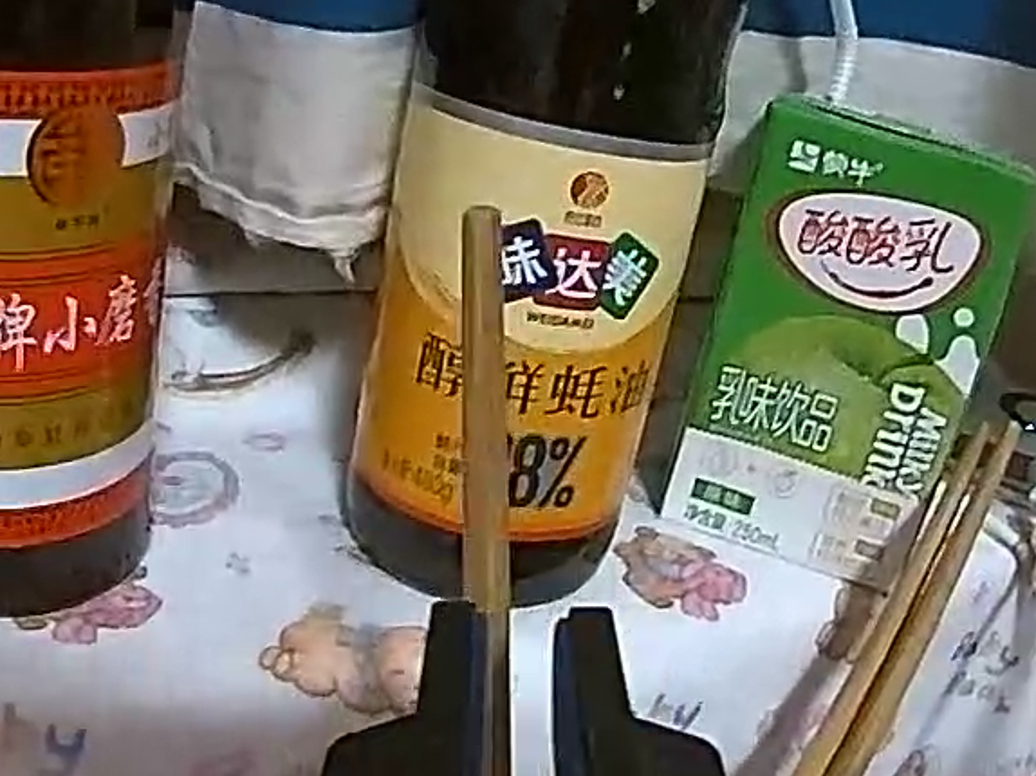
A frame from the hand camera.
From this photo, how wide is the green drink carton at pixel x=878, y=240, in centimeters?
6.3 centimeters
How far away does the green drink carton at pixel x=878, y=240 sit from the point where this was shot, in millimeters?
It's 239 millimeters away.
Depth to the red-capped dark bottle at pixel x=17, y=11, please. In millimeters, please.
153 millimeters, roughly.
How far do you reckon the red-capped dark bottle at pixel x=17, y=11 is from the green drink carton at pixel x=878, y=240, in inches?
approx 7.2 inches
